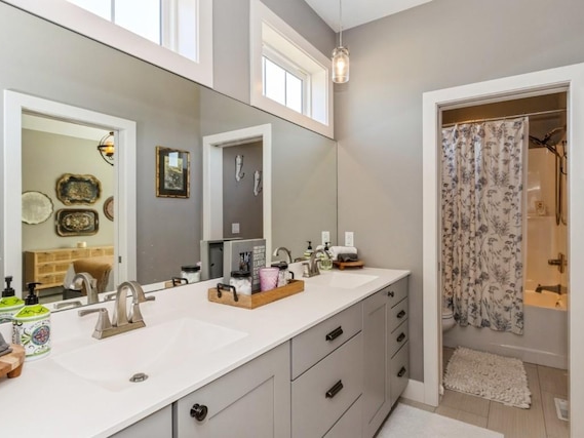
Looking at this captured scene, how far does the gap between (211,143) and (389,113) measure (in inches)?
55.9

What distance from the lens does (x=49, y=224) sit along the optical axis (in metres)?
1.12

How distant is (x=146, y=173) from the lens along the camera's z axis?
1414 millimetres

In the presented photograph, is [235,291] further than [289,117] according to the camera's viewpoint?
No

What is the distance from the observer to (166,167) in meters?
1.49

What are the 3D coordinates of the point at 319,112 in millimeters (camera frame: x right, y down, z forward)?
(227, -868, 2667)

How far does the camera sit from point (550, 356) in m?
2.72

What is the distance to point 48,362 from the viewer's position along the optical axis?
36.9 inches

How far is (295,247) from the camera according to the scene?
2328 millimetres

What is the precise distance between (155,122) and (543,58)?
7.26ft

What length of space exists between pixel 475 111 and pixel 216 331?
3.39 meters

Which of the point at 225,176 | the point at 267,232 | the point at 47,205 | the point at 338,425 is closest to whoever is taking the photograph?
the point at 47,205

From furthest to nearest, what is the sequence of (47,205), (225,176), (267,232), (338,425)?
(267,232)
(225,176)
(338,425)
(47,205)

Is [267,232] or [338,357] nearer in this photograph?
[338,357]

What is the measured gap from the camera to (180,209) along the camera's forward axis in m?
1.55

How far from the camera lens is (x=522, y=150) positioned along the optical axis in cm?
300

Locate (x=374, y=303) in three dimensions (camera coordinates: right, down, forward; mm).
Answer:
(451, 461, 1789)

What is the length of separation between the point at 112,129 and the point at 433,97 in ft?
6.49

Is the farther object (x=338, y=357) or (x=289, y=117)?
(x=289, y=117)

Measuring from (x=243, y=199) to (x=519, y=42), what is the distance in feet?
6.39

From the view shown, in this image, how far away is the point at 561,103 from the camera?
2970 mm

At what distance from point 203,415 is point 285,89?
7.29 ft

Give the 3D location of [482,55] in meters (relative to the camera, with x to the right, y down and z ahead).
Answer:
(1.24, -1.06, 2.10)
